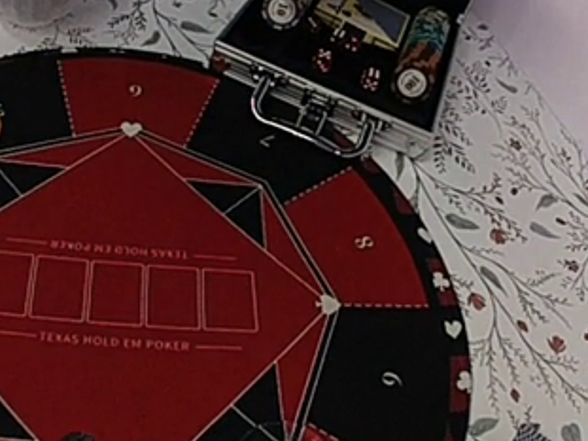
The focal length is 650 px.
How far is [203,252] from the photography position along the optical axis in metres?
0.442

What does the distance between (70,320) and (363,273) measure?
0.207 metres

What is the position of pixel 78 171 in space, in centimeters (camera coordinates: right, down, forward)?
(-15.8, -3.3, 45.4)

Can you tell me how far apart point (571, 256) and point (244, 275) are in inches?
11.40

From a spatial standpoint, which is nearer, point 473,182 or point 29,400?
point 29,400

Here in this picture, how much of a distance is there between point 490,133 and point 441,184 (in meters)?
0.104

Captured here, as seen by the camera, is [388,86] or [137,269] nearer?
[137,269]

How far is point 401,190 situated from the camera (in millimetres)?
527

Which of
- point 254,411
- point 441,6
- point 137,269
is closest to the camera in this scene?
point 254,411

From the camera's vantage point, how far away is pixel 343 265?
0.464 m

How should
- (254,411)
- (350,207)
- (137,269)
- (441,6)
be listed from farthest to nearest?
(441,6), (350,207), (137,269), (254,411)

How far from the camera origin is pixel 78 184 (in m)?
0.447

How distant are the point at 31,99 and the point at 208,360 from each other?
25.3 centimetres

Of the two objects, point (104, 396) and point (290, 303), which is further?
point (290, 303)

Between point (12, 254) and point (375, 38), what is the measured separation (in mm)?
391

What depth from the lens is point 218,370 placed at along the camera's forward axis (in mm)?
393

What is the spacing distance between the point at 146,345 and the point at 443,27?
1.440 ft

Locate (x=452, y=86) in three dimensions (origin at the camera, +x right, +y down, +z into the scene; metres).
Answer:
(0.162, -0.136, 0.633)

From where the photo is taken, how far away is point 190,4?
1.981ft

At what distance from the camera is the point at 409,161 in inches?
21.58

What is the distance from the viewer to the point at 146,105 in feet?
1.668

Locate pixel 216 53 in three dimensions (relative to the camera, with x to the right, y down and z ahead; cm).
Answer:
(-6.8, -14.0, 53.5)

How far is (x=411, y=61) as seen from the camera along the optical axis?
0.574m
